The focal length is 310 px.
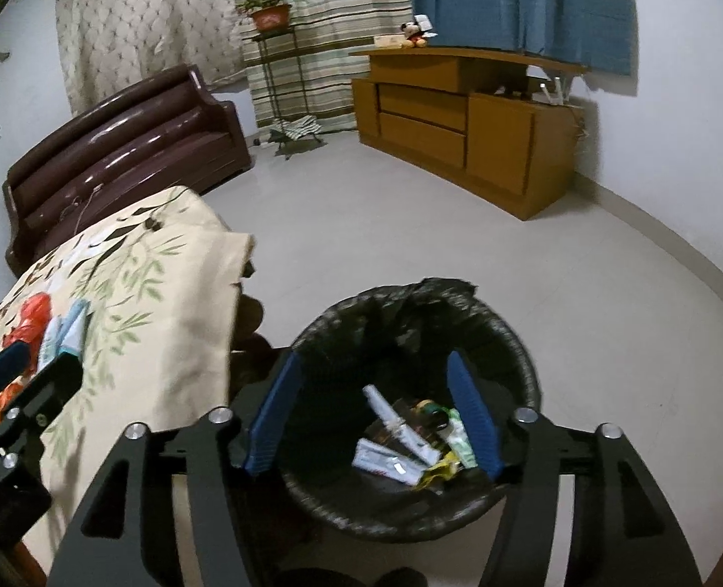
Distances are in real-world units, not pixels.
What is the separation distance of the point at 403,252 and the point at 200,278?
37.30 inches

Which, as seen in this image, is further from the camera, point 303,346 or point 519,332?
point 519,332

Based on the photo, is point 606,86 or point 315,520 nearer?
point 315,520

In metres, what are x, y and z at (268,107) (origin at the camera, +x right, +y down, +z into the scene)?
(-0.764, -1.475, 2.055)

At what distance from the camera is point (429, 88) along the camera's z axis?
1152 mm

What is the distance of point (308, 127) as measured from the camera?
1.95 meters

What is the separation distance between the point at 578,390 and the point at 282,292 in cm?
97.8

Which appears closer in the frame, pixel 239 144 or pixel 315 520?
pixel 315 520

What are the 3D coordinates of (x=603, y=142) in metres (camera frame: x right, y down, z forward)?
(1.165, -0.717, 1.003)

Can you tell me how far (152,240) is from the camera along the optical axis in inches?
10.57

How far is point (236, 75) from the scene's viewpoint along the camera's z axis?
1.92 metres

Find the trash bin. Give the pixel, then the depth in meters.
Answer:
[414, 455], 0.292 meters

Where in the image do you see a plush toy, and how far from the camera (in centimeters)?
(414, 33), 118.3 centimeters

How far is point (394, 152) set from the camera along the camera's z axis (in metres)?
1.70

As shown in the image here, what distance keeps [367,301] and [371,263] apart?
0.78m

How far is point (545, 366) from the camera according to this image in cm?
70.9

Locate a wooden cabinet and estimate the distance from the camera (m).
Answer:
(454, 127), 1.199 m

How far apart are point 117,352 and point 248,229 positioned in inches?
52.23

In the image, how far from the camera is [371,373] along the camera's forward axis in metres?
0.34

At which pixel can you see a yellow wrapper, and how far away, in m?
(439, 471), 0.250 m

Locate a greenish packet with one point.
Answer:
(461,437)

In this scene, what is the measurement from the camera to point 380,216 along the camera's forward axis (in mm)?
1305

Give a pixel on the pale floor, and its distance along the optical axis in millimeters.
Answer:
[474, 236], 1130 millimeters
